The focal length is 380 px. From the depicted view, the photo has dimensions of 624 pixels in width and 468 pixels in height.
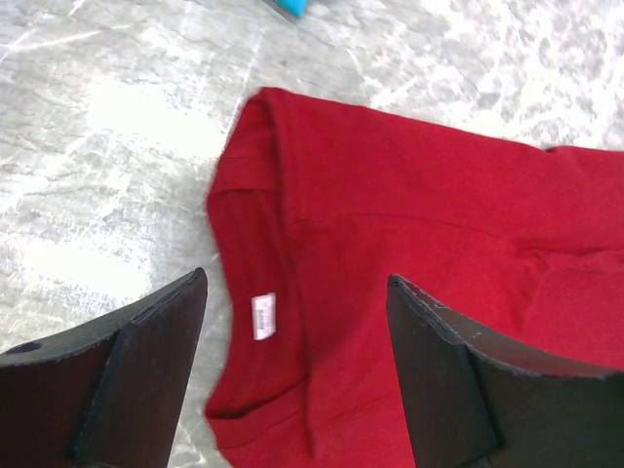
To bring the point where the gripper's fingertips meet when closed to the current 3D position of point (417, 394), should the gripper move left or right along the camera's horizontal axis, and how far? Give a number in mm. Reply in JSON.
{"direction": "right", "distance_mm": 36}

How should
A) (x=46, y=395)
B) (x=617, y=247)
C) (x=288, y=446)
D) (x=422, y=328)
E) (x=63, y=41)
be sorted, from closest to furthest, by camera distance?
1. (x=46, y=395)
2. (x=422, y=328)
3. (x=63, y=41)
4. (x=288, y=446)
5. (x=617, y=247)

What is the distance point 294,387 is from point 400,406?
85 millimetres

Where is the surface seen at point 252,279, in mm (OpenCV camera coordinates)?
(-37, 27, 243)

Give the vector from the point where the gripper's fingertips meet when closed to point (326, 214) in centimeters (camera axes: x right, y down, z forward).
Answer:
(1.6, -3.2, 10.1)

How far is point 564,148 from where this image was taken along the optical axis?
0.307 metres

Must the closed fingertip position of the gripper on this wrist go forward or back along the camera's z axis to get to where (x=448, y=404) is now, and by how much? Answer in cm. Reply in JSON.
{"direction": "back", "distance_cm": 6.7}

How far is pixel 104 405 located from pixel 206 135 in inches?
7.10

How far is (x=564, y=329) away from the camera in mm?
337

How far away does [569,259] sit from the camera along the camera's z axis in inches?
12.69

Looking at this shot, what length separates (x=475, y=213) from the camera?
11.25 inches

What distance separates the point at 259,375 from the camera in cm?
25.4

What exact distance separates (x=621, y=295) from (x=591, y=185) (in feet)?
0.394

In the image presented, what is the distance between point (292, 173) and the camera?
23.6cm

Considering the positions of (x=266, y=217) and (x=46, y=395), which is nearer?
(x=46, y=395)

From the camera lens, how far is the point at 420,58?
26.4 cm

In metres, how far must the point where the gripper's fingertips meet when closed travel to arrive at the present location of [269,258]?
0.096

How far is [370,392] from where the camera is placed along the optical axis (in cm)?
27.4

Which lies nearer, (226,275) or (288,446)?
(226,275)

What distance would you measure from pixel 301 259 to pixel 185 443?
14.5 cm

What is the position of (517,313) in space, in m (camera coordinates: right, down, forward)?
(0.171, 0.064, 0.314)

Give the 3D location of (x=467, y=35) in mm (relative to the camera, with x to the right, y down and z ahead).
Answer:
(113, -145, 273)

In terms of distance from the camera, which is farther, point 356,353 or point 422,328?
point 356,353

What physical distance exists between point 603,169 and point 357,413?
0.286 metres

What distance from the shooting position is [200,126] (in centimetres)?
22.7

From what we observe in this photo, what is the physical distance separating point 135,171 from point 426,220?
19.5 cm

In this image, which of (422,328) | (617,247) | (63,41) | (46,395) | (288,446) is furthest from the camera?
(617,247)
